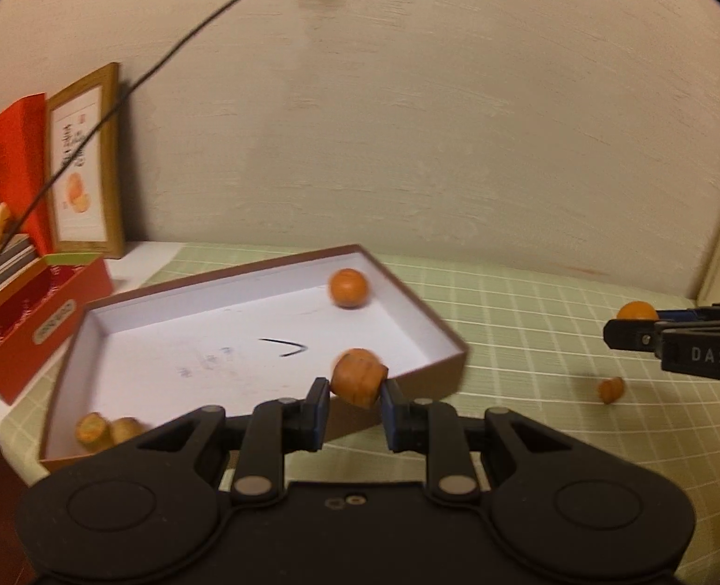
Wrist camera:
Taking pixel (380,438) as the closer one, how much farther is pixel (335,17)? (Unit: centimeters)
11.6

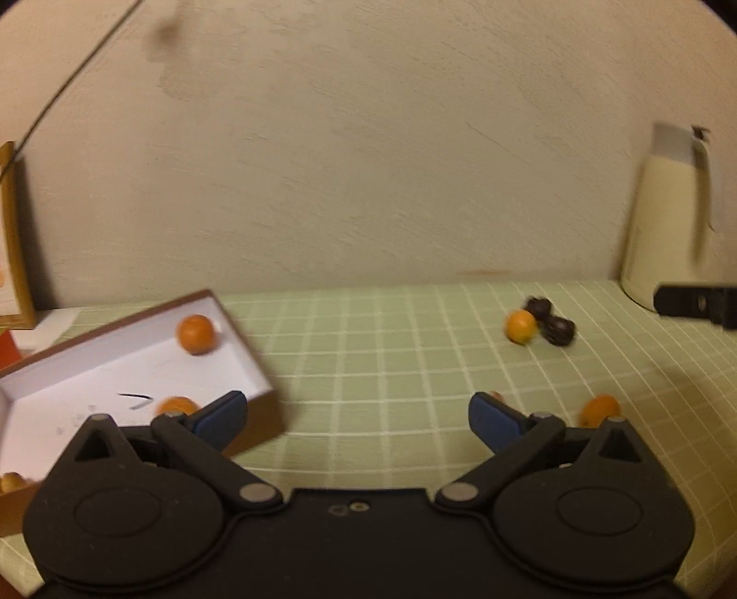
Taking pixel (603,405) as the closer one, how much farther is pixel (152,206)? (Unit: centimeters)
20.5

